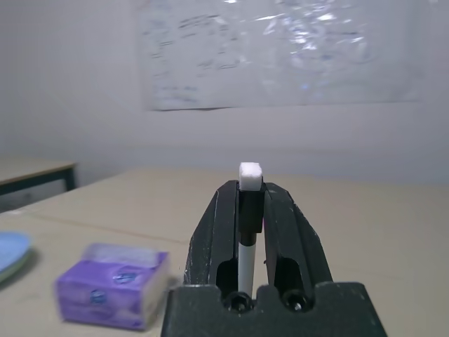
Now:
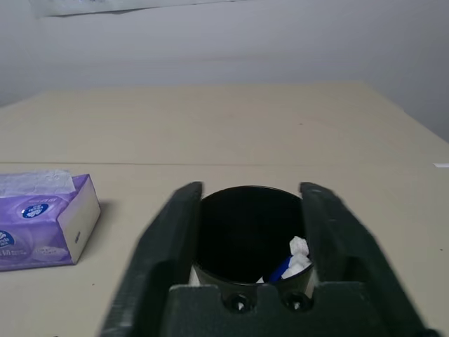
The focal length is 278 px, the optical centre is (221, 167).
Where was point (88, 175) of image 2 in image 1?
[168, 253]
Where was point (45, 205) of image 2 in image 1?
[133, 275]
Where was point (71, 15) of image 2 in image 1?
[169, 109]
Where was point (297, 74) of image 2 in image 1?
[366, 171]
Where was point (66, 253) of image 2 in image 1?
[139, 320]
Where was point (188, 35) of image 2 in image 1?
[262, 130]
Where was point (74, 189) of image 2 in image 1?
[156, 264]
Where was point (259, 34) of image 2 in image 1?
[329, 133]
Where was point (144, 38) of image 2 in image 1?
[224, 130]
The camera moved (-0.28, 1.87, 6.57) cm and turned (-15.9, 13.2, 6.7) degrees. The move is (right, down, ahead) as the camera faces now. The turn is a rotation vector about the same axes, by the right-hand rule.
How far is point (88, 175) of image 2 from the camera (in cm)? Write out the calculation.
Match in image 1: (168, 253)
Lens distortion: small
Without the rotation = (168, 253) rotated by (15.9, -13.2, -6.7) degrees = (108, 186)
Shift in x = 108 - 88 = 20 px
Pixels from centre = 108 - 221 = -113 px
Depth = (focal length × move right - pixels from centre × move ahead) / shift = (278 × (-0.28) - (-113) × 6.57) / 20 = (-77.84 - (-742.41)) / 20 = 664.57 / 20 = 33.2 cm
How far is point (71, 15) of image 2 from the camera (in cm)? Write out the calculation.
Match in image 1: (169, 109)
Lens distortion: small
Without the rotation = (169, 109) rotated by (15.9, -13.2, -6.7) degrees = (75, 24)
Shift in y = 24 - 15 = 9 px, too small to triangulate
Estimated depth ≈ 119.1 cm
